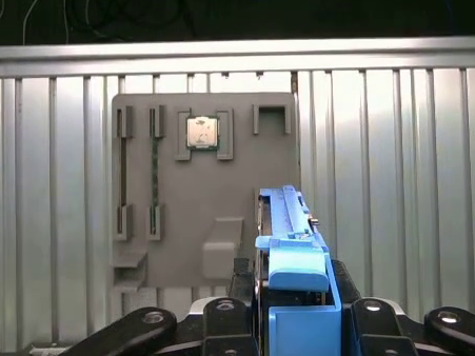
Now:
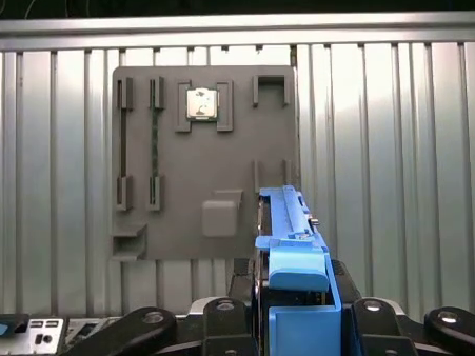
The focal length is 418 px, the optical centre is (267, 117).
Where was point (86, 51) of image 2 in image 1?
[85, 77]
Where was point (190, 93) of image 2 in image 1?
[190, 121]
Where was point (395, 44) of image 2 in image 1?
[397, 70]
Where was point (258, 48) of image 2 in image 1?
[259, 75]
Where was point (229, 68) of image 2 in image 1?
[229, 96]
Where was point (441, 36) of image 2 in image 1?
[443, 62]
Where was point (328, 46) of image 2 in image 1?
[329, 73]
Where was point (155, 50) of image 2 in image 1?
[154, 76]
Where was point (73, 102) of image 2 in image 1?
[72, 129]
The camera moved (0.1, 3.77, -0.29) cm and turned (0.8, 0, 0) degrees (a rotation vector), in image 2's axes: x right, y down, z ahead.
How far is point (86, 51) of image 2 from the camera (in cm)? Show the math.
In image 1: (85, 77)
Lens distortion: small
Without the rotation = (85, 77) rotated by (-0.8, 0, 0) degrees = (85, 83)
Parallax in y = 83 − 51 = 32 px
Pixels from centre = 83 − 117 = -34 px
Depth = (focal length × move down − pixels from centre × move ahead) ÷ parallax = (418 × 3.77 − (-34) × (-0.29)) ÷ 32 = (1575.86 − 9.86) ÷ 32 = 1566 ÷ 32 = 48.9 cm
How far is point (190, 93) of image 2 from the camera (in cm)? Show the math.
In image 1: (190, 121)
Lens distortion: small
Without the rotation = (190, 121) rotated by (-0.8, 0, 0) degrees = (190, 127)
Parallax in y = 127 − 93 = 34 px
Pixels from centre = 127 − 117 = 10 px
Depth = (focal length × move down − pixels from centre × move ahead) ÷ parallax = (418 × 3.77 − 10 × (-0.29)) ÷ 34 = (1575.86 − (-2.9)) ÷ 34 = 1578.76 ÷ 34 = 46.4 cm
